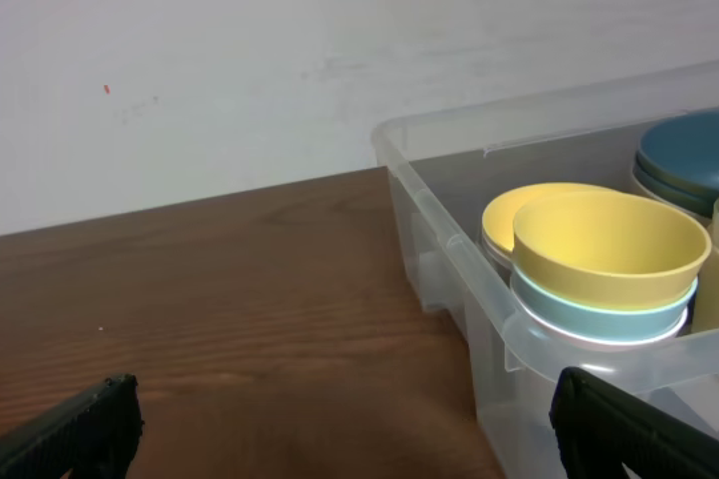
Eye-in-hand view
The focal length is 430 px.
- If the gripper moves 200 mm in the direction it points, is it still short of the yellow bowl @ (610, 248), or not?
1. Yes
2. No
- 2
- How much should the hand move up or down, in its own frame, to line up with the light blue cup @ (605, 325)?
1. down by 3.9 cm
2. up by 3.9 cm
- 1
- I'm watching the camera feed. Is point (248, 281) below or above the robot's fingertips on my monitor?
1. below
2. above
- 2
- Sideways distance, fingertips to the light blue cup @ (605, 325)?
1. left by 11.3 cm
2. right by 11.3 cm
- 2
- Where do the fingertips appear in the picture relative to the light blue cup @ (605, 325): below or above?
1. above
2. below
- 2
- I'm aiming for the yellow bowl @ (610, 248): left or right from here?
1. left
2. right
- 2
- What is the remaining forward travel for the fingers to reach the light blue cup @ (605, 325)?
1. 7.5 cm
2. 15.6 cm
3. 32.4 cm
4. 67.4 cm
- 1
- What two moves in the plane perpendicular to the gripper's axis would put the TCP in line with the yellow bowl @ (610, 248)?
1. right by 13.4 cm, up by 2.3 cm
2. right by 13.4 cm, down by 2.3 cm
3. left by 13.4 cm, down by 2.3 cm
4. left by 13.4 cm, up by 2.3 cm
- 2
